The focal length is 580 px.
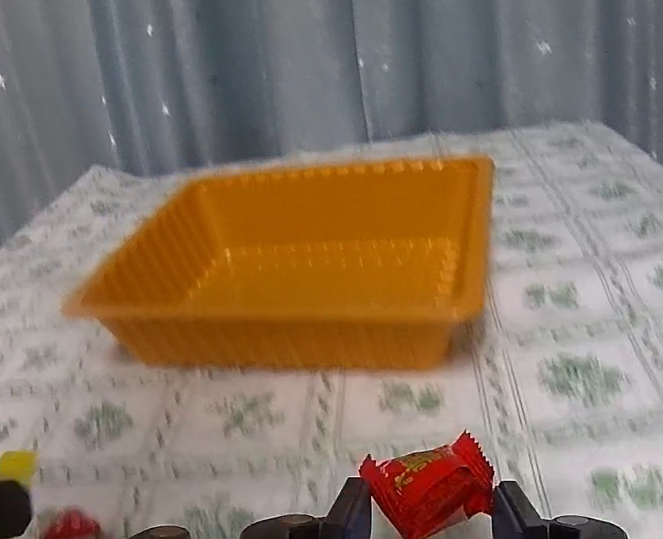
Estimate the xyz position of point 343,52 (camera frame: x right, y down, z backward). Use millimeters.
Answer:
(9, -297, -777)

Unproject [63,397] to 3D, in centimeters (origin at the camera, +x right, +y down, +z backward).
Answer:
(-19.9, 8.5, -39.7)

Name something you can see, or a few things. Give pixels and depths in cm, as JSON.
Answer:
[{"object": "red candy", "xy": [431, 492], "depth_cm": 13.0}]

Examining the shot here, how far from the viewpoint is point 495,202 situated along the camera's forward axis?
0.544 metres

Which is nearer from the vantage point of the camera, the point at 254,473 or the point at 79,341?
the point at 254,473

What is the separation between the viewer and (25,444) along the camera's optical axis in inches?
13.97

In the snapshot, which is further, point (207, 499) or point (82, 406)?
point (82, 406)

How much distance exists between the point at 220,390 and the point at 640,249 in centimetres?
32.5

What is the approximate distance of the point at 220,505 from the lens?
0.283 m

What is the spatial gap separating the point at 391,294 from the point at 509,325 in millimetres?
93

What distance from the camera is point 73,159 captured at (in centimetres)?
89.7

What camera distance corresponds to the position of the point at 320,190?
49.3 centimetres

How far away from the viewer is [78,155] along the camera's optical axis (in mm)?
892

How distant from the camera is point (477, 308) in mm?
288

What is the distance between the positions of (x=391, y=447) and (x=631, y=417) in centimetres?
12.9

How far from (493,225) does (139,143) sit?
611 millimetres

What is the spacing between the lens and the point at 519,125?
31.84 inches

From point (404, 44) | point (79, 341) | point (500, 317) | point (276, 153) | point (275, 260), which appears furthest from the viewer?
point (276, 153)
